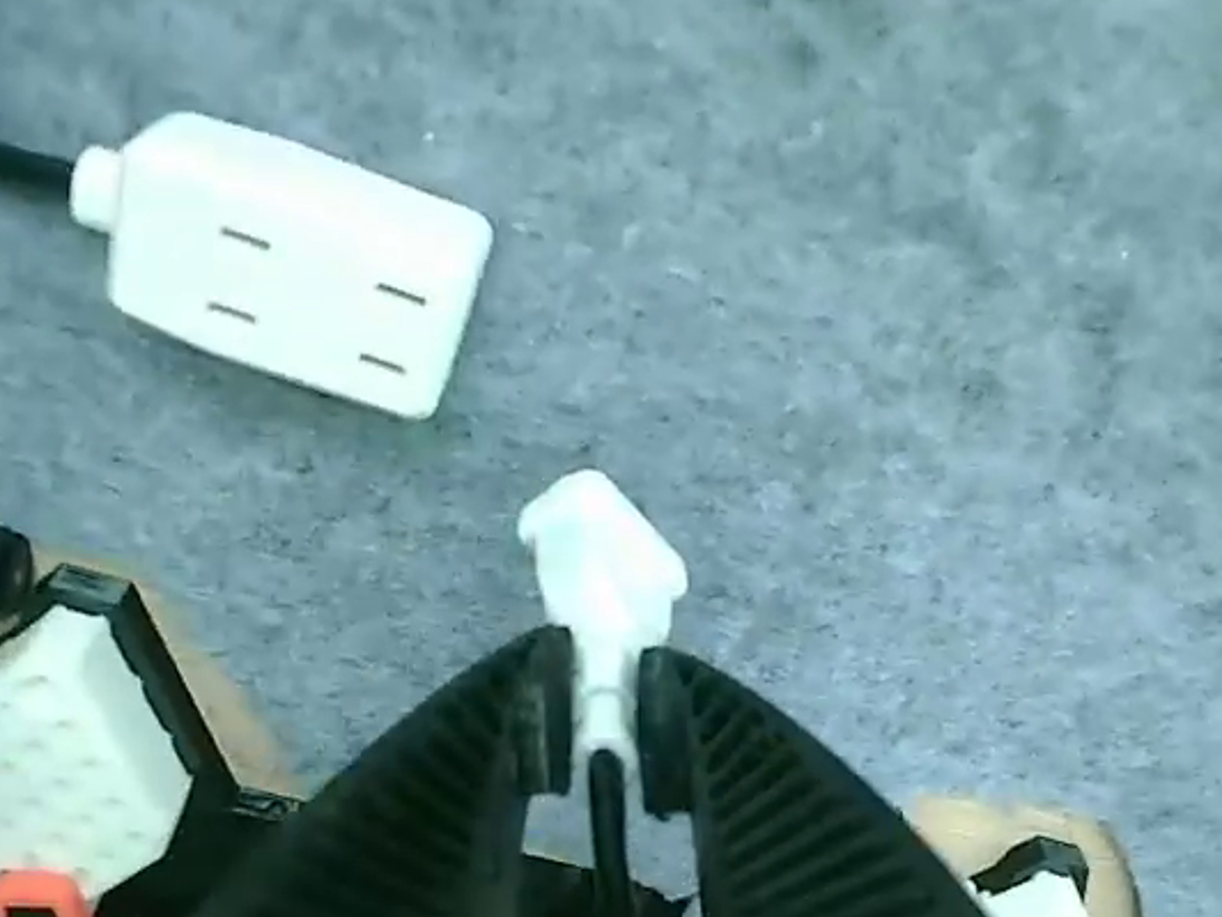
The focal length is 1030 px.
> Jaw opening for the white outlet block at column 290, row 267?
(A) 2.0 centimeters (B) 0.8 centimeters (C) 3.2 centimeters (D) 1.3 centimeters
(C) 3.2 centimeters
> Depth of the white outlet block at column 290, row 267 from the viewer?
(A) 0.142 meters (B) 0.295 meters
(A) 0.142 meters
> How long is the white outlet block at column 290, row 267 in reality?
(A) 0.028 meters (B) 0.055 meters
(B) 0.055 meters
